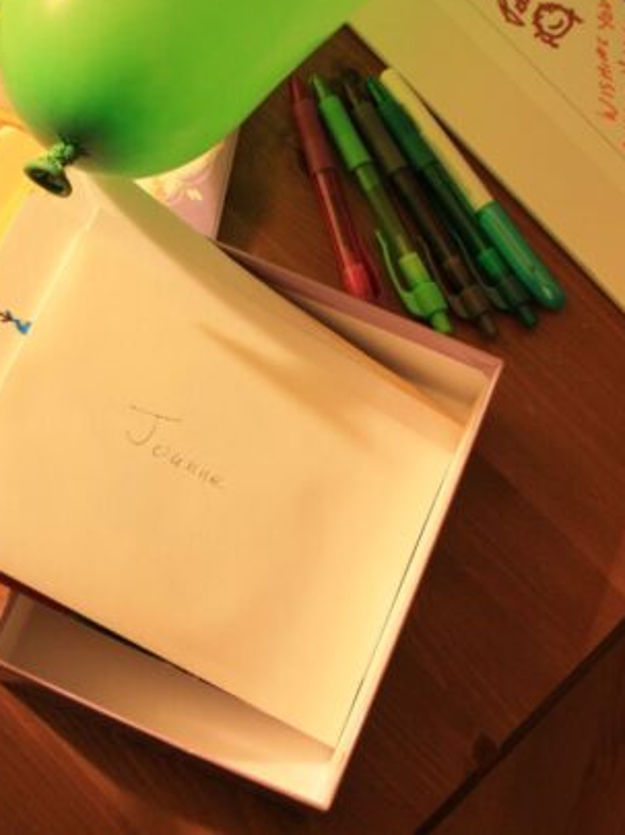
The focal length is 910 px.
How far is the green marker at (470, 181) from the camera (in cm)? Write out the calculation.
Opposite edges: (384, 69), (557, 308)
Physical size across the view ≈ 14.5 cm
Size in pixels = sqrt((557 - 384)^2 + (308 - 69)^2) = 295 px
Depth = focal length * physical size / size in pixels = 910 * 14.5 / 295 = 44.7 cm
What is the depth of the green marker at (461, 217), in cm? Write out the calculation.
Opposite edges: (365, 81), (531, 327)
Physical size across the view ≈ 14.6 cm
Size in pixels = sqrt((531 - 365)^2 + (327 - 81)^2) = 297 px
Depth = focal length * physical size / size in pixels = 910 * 14.6 / 297 = 44.7 cm
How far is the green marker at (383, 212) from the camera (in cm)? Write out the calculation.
Opposite edges: (311, 80), (444, 333)
Physical size across the view ≈ 13.9 cm
Size in pixels = sqrt((444 - 311)^2 + (333 - 80)^2) = 286 px
Depth = focal length * physical size / size in pixels = 910 * 13.9 / 286 = 44.2 cm
